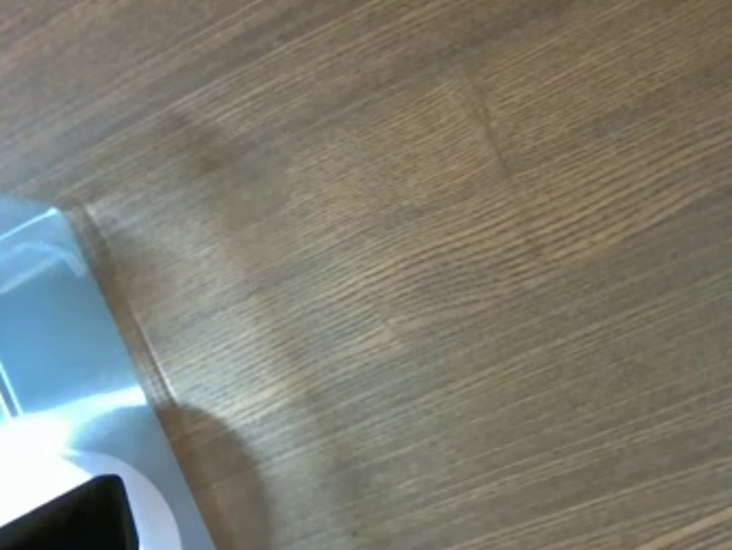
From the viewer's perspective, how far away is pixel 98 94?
0.362m

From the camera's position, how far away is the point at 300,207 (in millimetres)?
331

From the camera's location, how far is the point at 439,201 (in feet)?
1.019

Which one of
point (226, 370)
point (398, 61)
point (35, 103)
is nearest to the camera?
point (398, 61)

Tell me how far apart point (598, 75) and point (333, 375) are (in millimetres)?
177

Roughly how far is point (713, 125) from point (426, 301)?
14.4 centimetres

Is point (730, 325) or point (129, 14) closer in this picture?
point (730, 325)

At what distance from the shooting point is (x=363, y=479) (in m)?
0.322

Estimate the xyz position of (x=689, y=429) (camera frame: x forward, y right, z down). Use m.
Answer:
(0.278, 0.135, 0.065)

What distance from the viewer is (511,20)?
30.1 centimetres

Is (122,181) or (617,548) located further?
(122,181)

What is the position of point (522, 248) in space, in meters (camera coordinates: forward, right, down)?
(0.299, 0.068, -0.011)

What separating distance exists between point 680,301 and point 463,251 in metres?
0.095

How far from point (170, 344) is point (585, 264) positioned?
19.5cm

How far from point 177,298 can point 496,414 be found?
0.519ft

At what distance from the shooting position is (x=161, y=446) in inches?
13.60

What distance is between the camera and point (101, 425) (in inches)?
12.48

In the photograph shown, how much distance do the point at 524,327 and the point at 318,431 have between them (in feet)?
0.344

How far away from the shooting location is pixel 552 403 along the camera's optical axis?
29.6 centimetres

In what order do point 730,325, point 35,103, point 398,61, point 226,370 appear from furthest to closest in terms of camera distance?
point 35,103, point 226,370, point 398,61, point 730,325

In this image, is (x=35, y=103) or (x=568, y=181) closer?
(x=568, y=181)

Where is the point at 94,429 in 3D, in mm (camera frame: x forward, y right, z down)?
(311, -108, 62)

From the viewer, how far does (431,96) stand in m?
0.312
